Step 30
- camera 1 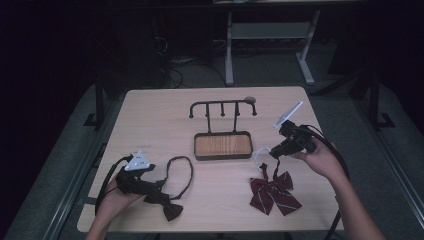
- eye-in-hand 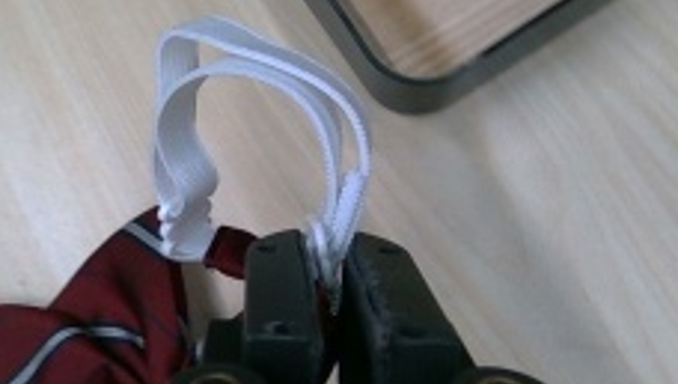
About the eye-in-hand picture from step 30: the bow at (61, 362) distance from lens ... 19.0 centimetres.
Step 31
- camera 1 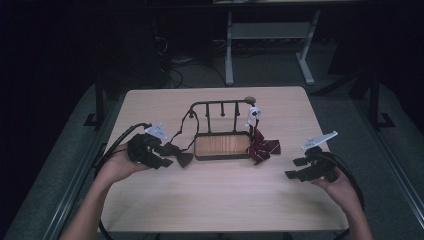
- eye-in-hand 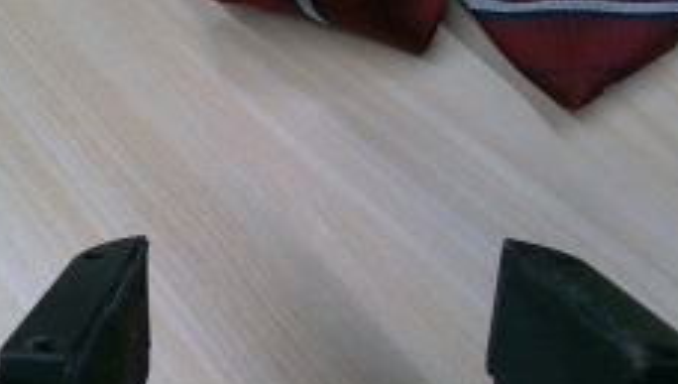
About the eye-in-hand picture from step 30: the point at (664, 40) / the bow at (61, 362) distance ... 21.7 centimetres.
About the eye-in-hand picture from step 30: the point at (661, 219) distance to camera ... 21.2 centimetres.
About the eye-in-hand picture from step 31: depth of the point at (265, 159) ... 17.4 centimetres.
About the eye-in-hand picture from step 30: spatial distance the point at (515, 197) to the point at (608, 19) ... 6.7 centimetres.
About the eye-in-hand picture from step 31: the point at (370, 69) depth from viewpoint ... 18.2 centimetres.
